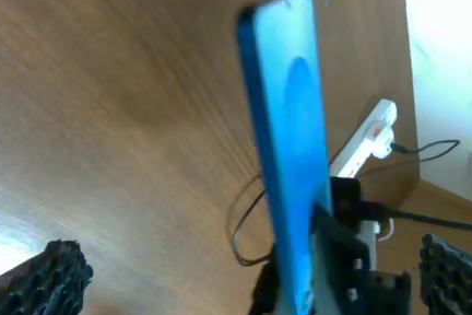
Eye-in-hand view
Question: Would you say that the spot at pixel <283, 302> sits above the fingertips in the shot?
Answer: No.

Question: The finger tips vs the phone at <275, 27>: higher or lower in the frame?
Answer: Lower.

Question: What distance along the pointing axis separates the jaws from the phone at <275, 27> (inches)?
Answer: 2.6 inches.

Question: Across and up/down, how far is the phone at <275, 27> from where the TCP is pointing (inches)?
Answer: Right by 0.3 inches; up by 1.9 inches.

